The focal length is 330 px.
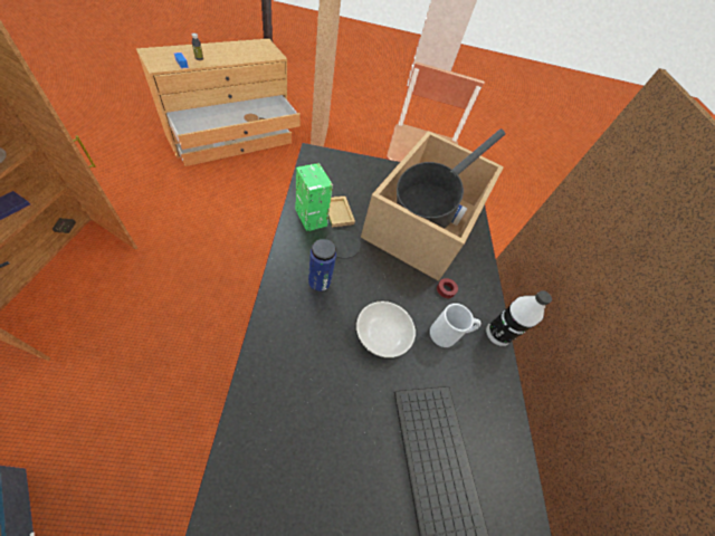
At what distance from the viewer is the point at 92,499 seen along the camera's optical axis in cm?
127.4

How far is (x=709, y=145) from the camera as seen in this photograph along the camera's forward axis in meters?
0.77

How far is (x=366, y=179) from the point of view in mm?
1147

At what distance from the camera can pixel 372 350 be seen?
0.78m

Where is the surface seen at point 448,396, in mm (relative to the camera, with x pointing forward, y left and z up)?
(748, -204, -289)

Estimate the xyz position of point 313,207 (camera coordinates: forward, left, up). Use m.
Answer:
(0.901, 0.119, 0.164)

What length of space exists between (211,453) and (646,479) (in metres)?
0.98

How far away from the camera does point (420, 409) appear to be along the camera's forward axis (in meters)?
0.72

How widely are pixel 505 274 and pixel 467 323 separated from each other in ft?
2.86

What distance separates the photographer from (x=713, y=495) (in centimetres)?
65.7

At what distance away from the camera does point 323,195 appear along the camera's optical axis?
2.899 ft

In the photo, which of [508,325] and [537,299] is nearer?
[537,299]

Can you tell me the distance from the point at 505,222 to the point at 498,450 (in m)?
2.16

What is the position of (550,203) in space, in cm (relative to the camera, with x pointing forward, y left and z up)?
(130.9, -75.5, 25.2)

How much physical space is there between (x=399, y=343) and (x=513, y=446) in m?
0.33

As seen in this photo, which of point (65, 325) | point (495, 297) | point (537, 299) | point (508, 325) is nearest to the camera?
point (537, 299)

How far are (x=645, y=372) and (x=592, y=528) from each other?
45.8 cm

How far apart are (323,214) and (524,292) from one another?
0.93 meters

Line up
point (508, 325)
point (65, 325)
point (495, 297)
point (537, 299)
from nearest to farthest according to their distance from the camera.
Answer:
point (537, 299) → point (508, 325) → point (495, 297) → point (65, 325)

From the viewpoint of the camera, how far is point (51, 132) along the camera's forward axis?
1363 millimetres

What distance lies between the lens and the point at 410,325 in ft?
2.69

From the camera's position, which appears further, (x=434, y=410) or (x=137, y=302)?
(x=137, y=302)

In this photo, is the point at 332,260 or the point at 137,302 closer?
the point at 332,260
